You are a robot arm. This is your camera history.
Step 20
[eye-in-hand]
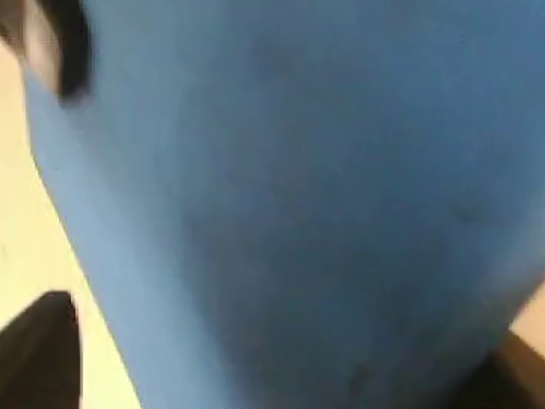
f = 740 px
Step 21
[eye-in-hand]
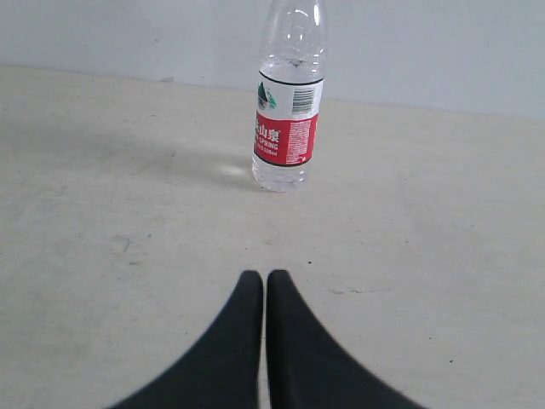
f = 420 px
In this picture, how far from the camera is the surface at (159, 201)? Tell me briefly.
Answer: Around 16.7 inches.
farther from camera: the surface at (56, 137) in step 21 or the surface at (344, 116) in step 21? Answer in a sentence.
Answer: The surface at (344, 116) in step 21 sits farther back.
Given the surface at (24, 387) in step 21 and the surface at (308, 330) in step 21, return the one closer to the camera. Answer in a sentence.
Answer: The nearer one is the surface at (308, 330) in step 21.
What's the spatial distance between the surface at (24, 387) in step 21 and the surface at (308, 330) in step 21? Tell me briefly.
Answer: Just about 10.3 inches.
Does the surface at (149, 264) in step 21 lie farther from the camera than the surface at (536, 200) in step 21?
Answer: Nope.
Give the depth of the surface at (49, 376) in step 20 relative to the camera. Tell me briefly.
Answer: Somewhere near 4.1 inches.
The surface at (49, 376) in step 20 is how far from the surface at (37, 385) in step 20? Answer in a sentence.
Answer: They're about 0.2 inches apart.
